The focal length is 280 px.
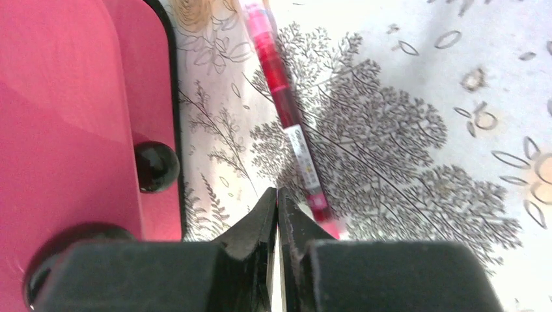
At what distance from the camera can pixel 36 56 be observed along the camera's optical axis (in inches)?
2.68

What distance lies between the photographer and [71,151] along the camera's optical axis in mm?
79

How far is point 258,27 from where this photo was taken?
127mm

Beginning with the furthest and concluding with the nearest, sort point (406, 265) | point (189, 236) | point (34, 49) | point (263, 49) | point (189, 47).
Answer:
point (189, 236) → point (189, 47) → point (263, 49) → point (34, 49) → point (406, 265)

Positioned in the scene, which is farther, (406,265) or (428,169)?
(428,169)

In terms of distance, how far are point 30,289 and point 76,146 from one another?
4.1 centimetres

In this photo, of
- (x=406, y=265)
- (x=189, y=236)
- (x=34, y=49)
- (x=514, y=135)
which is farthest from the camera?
(x=189, y=236)

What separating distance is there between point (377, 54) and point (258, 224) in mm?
77

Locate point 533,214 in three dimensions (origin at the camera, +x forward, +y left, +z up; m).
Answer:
(0.091, -0.084, -0.018)

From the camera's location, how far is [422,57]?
9.8cm

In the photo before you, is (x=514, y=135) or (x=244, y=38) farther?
(x=244, y=38)

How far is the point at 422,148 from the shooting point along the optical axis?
0.348ft

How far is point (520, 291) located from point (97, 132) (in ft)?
0.499

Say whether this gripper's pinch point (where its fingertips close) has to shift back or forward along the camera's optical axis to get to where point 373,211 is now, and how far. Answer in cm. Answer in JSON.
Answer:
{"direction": "back", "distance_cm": 2.5}

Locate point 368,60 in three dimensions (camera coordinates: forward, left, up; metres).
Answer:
(0.109, -0.035, 0.039)

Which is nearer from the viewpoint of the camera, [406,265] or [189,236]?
[406,265]

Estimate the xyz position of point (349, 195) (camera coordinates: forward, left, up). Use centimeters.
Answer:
(13.0, -3.2, -1.7)

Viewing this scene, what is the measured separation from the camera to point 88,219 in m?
0.088

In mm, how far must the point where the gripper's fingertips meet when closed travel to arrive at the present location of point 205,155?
62

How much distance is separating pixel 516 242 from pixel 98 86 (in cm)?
14.5

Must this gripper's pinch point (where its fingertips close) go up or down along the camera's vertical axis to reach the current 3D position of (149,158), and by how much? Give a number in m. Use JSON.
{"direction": "up", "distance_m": 0.018}

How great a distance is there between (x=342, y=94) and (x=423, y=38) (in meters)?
0.036

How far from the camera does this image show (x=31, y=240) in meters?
0.077

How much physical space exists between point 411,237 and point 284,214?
5.6cm

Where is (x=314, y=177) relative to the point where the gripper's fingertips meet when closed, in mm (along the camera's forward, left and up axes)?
(-13, -18, 9)

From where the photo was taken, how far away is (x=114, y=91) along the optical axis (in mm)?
87

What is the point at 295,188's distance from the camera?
148mm
